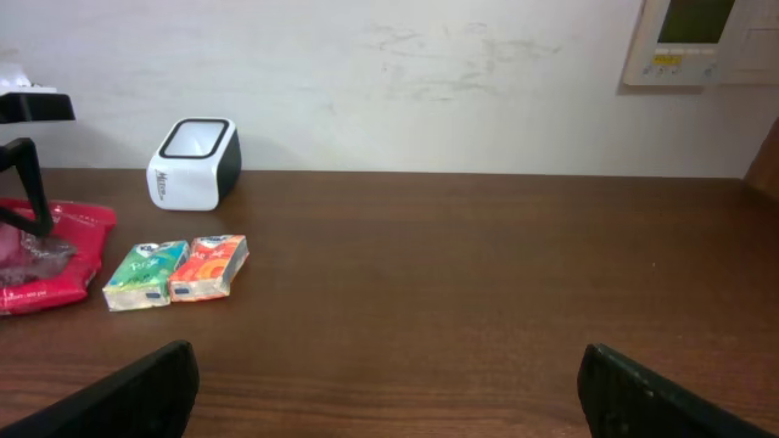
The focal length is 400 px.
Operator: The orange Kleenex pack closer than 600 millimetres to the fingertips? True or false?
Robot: true
